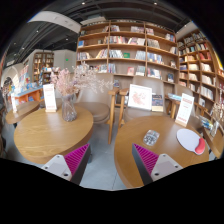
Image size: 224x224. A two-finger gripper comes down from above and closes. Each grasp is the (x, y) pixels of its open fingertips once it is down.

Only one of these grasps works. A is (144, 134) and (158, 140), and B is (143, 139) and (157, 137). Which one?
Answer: A

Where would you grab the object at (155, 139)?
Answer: [[144, 134], [158, 140]]

